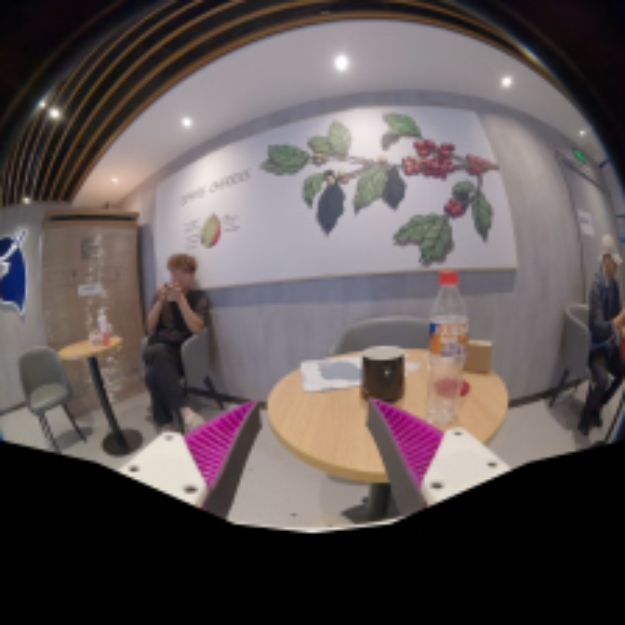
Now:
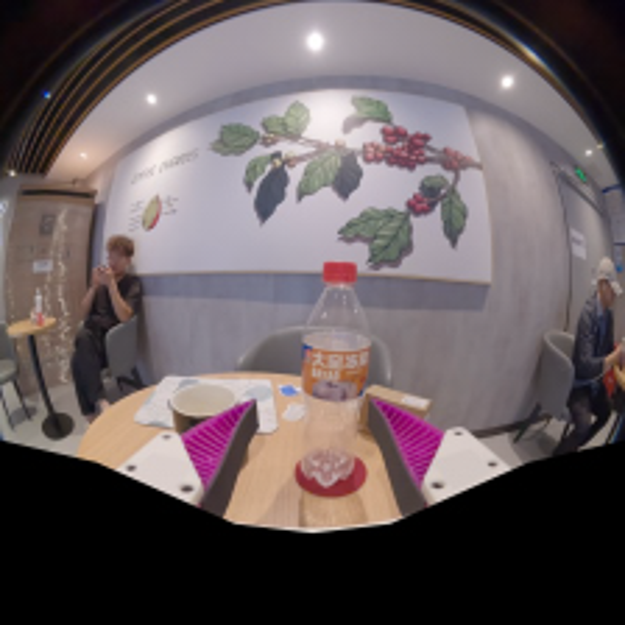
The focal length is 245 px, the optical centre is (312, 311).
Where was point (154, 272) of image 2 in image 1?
[222, 284]
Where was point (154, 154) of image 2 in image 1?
[200, 176]
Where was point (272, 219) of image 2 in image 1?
[335, 230]
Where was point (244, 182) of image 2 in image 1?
[303, 199]
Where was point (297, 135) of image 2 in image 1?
[343, 154]
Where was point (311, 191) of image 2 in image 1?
[365, 203]
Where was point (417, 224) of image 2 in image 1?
[455, 225]
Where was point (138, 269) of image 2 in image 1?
[202, 283]
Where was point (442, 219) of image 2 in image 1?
[473, 218]
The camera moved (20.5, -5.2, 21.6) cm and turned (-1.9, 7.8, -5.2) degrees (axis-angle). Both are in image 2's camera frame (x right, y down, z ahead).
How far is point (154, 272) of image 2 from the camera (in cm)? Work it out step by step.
Same point in image 1: (222, 284)
Lens distortion: too large to triangulate
Depth by eye: about 143.6 cm
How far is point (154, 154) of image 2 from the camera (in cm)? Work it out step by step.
Same point in image 1: (200, 176)
Lens distortion: too large to triangulate
Depth by eye: about 133.1 cm
